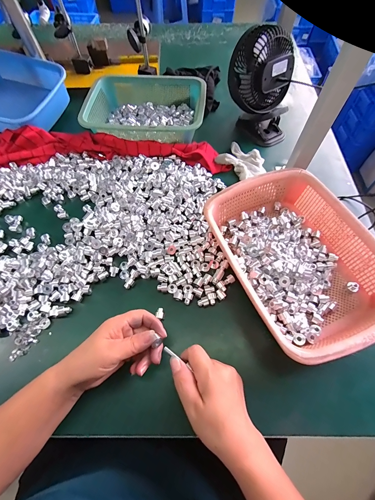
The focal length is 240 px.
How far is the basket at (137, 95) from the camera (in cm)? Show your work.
Edges: (82, 105), (204, 111)
True size: about 29.3 cm
Apparent size = sqrt((204 - 82)^2 + (111 - 105)^2) = 122 px
Distance = focal length * true size / apparent size = 240 * 29.3 / 122 = 57.6 cm
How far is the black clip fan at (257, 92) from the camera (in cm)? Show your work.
Edges: (272, 23), (256, 144)
True size: about 27.2 cm
Apparent size = sqrt((272 - 256)^2 + (144 - 23)^2) = 122 px
Distance = focal length * true size / apparent size = 240 * 27.2 / 122 = 53.5 cm
